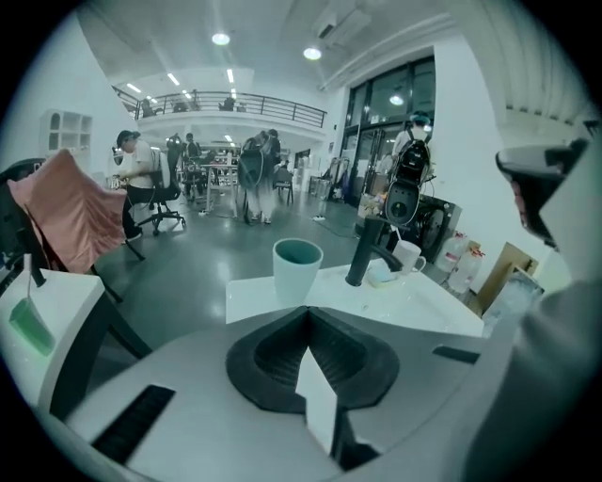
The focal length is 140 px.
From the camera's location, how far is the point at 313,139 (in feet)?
16.781

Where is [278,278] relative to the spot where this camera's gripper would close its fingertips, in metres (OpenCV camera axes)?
(-0.050, 0.012, 0.119)

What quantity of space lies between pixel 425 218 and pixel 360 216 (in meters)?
0.931

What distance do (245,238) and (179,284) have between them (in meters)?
0.814

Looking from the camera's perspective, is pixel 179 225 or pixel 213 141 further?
pixel 213 141

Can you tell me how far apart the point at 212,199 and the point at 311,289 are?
3379 millimetres

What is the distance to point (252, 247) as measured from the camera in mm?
1346

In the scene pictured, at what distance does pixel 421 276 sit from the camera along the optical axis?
41.5cm

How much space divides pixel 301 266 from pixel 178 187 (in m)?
2.029

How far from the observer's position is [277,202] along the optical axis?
3.195m

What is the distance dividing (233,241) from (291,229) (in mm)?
772

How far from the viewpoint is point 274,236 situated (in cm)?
162.4

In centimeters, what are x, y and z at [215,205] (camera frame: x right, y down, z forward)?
(-167.7, -62.7, 240.9)

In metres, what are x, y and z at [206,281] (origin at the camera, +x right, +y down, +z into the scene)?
(-0.672, 0.298, 0.842)

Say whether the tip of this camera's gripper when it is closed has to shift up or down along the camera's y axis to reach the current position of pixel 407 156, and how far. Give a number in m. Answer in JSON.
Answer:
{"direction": "up", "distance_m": 0.834}

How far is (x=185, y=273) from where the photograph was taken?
855 millimetres

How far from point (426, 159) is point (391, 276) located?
4.482 feet

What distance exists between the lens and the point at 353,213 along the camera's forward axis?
3.456 meters

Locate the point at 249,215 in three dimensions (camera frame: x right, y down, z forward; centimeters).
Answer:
(-81.4, -35.3, 202.9)

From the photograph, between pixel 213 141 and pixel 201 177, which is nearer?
pixel 201 177

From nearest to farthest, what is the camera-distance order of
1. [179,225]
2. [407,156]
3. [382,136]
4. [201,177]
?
1. [407,156]
2. [179,225]
3. [201,177]
4. [382,136]

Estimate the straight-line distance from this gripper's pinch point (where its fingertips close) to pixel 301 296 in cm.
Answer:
14.6

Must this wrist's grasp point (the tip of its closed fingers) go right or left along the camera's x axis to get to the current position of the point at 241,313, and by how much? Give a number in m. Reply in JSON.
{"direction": "left", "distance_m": 0.121}

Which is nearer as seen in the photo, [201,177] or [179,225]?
[179,225]

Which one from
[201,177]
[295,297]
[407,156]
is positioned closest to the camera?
[295,297]

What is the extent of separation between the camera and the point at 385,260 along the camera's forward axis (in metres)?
0.262

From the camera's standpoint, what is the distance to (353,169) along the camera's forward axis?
4093mm
